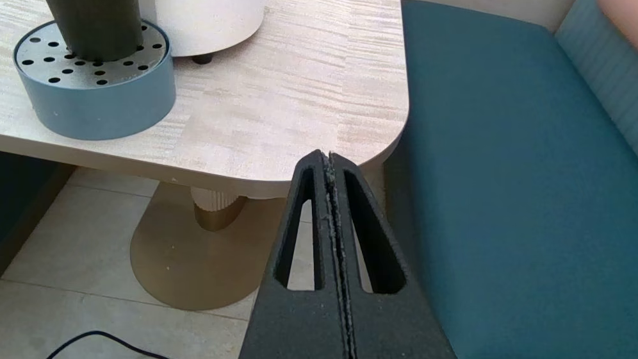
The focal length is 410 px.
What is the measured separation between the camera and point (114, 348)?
0.883m

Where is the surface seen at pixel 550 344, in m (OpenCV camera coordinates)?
(0.334, 0.240, 0.619)

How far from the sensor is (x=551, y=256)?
29.10 inches

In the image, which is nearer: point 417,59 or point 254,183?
point 254,183

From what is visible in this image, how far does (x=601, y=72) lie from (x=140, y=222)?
4.525 ft

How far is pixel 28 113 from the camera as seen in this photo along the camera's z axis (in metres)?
0.320

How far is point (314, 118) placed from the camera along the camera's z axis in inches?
14.94

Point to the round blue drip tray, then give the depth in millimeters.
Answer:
(97, 96), 285 millimeters

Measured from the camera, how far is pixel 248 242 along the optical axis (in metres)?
1.127

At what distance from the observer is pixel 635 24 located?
1117 millimetres

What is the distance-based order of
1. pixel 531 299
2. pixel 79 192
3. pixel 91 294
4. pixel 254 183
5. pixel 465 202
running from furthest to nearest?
1. pixel 79 192
2. pixel 91 294
3. pixel 465 202
4. pixel 531 299
5. pixel 254 183

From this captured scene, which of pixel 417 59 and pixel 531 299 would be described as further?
pixel 417 59

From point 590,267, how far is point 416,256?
0.955 ft

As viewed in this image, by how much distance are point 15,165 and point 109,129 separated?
81.7 cm

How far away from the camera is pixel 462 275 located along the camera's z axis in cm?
68.1

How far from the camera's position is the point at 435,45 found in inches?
48.37

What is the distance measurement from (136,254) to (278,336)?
1.097 m

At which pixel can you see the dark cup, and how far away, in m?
(86,4), 0.275 m

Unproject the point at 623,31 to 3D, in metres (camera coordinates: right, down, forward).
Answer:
(0.813, -0.398, 1.168)
